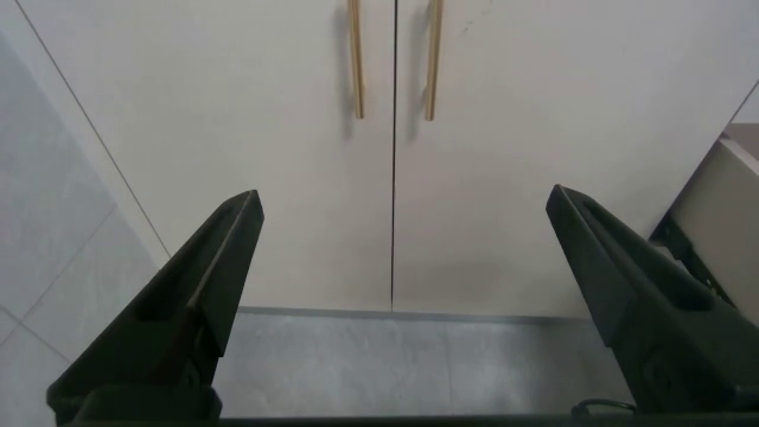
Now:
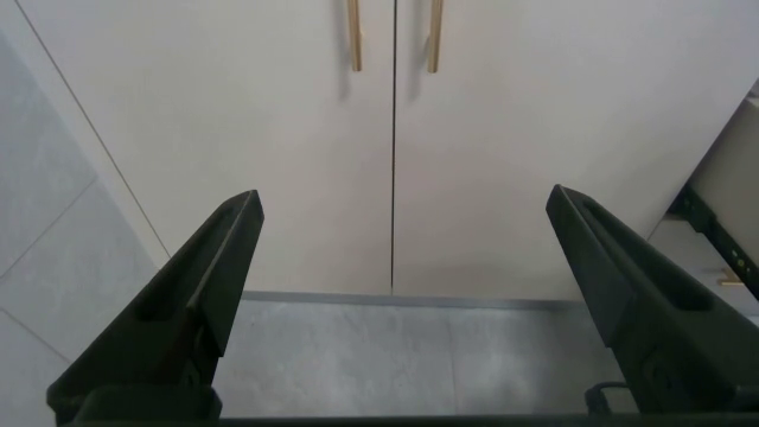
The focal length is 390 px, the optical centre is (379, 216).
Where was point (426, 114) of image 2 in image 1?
[424, 154]
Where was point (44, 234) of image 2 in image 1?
[70, 261]
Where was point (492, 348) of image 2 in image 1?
[487, 361]
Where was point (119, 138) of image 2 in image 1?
[139, 172]
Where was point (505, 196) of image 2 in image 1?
[498, 224]
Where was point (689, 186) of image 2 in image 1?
[670, 214]
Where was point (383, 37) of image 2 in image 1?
[385, 88]
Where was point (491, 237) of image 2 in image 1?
[485, 261]
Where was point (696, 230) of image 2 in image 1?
[675, 257]
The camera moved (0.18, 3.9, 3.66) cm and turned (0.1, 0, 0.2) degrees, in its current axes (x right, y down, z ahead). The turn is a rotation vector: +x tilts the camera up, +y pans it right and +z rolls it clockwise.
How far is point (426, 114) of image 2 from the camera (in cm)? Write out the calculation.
Same point in image 1: (424, 154)
Lens distortion: small
With the camera's turn undone = (424, 154) rotated by (-0.1, 0, -0.2) degrees = (424, 155)
Disparity in y = 155 - 114 = 41 px
Pixels from centre = 155 - 216 = -61 px
Depth = (focal length * move down - pixels from centre * move ahead) / disparity = (390 * 3.9 - (-61) * 3.66) / 41 = (1521 - (-223.26)) / 41 = 1744.26 / 41 = 42.5 cm
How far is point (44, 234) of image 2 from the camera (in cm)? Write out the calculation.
Same point in image 1: (70, 261)
Lens distortion: small
With the camera's turn undone = (70, 261) rotated by (-0.1, 0, -0.2) degrees = (70, 263)
Disparity in y = 263 - 234 = 29 px
Pixels from centre = 263 - 216 = 47 px
Depth = (focal length * move down - pixels from centre * move ahead) / disparity = (390 * 3.9 - 47 * 3.66) / 29 = (1521 - 172.02) / 29 = 1348.98 / 29 = 46.5 cm
